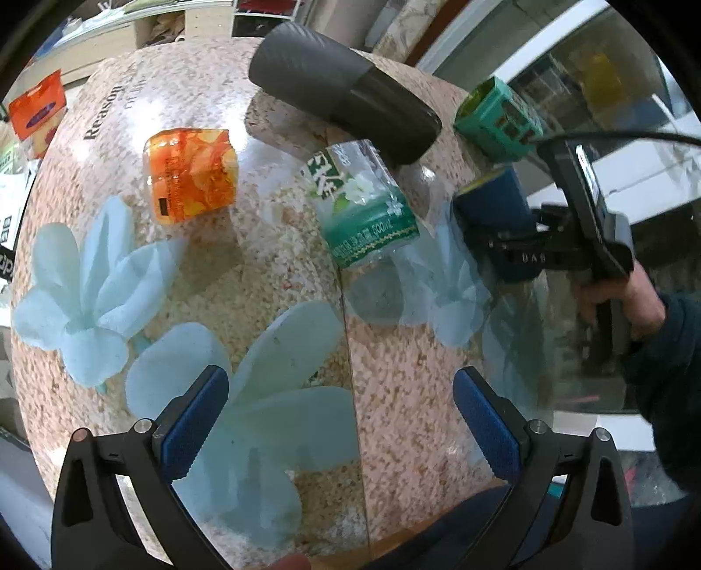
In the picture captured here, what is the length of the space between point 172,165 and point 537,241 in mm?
286

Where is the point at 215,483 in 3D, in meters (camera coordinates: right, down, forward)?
(-0.097, 0.144, 0.146)

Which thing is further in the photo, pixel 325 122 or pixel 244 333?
pixel 325 122

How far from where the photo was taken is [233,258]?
18.2 centimetres

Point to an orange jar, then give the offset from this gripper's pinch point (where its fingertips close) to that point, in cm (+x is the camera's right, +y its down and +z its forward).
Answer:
(190, 173), offset (-8.8, -10.2, -0.6)

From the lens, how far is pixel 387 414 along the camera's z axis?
0.663ft

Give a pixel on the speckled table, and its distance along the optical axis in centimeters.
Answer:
(262, 272), 18.8 centimeters

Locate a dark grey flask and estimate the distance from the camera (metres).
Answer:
[345,96], 0.177 metres

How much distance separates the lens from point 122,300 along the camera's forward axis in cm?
14.6

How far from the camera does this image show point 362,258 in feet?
0.54

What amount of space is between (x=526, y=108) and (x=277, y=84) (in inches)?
12.32

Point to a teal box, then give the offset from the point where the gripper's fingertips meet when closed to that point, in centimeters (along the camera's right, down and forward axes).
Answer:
[497,120], offset (18.9, -24.6, 11.3)

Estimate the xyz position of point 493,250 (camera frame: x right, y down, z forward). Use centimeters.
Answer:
(15.6, -4.3, 24.9)

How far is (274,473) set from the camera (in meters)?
0.16

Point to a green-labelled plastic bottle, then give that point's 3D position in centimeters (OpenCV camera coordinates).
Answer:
[363, 210], at (1.1, -4.8, 15.5)

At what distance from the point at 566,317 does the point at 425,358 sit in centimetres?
170.4

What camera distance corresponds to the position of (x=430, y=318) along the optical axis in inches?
9.11

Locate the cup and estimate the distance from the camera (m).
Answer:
(492, 210), 0.229 m

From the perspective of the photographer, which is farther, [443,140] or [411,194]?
[443,140]

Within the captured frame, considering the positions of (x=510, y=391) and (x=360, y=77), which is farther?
(x=510, y=391)

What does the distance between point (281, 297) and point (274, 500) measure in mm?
162

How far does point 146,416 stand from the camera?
5.46 inches

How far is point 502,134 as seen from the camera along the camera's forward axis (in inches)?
9.99
